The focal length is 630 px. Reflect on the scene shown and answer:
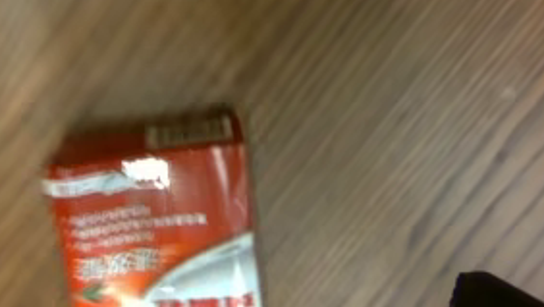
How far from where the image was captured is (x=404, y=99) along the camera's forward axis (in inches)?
10.03

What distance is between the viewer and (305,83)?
24.7 centimetres

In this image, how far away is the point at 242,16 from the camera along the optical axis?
0.23m

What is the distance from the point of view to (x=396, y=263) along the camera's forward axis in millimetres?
279

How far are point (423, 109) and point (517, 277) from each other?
84mm

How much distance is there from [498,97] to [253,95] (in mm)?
93

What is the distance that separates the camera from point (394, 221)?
27.2cm

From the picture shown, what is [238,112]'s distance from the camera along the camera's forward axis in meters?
0.25

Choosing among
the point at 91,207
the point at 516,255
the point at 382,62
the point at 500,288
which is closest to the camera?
the point at 500,288

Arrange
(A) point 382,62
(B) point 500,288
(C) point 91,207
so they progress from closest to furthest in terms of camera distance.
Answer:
(B) point 500,288 < (C) point 91,207 < (A) point 382,62

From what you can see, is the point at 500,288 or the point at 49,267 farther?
the point at 49,267

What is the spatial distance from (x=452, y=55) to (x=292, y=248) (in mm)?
98

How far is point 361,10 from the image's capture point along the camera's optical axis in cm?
24.0

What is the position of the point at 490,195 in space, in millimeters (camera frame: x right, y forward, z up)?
(84, 274, -15)

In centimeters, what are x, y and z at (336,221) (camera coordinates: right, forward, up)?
(2.4, 26.9, -2.7)

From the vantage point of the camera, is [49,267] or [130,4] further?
[49,267]

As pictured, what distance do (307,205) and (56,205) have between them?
10.1cm

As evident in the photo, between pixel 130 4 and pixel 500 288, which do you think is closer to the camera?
pixel 500 288

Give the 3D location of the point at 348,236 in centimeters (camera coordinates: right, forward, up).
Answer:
(2.9, 27.2, -3.3)

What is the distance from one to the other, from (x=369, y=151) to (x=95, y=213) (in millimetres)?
110

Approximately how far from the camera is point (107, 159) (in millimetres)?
217

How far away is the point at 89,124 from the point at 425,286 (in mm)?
154

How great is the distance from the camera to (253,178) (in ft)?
0.85
